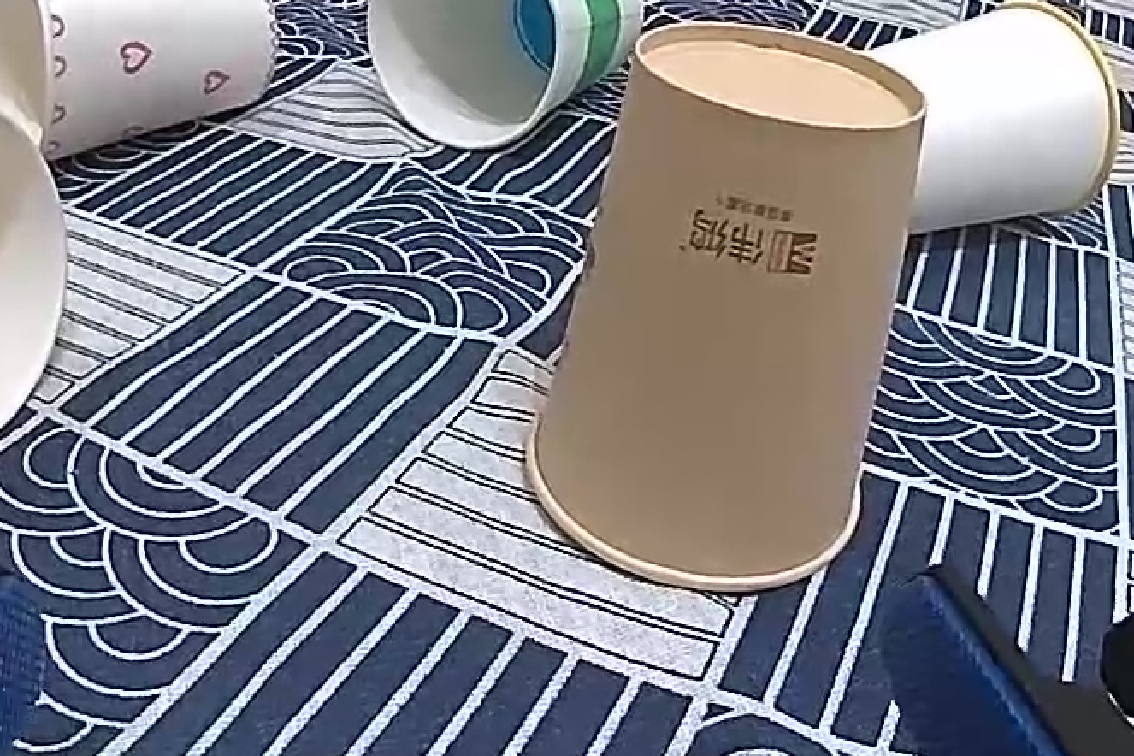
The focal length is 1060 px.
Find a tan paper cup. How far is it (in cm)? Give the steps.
Location: (696, 443)
Edge pixels: (581, 278), (885, 339)
Size in pixels = sqrt((885 - 581)**2 + (339 - 278)**2) = 310 px
Real size ~ 5.4 cm
Depth = focal length * real size / size in pixels = 1060 * 5.4 / 310 = 18.5 cm
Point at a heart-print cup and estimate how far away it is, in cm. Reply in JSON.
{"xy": [98, 48], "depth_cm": 30.1}
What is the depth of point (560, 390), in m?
0.195
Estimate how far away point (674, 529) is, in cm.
18.0
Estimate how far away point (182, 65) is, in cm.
32.7
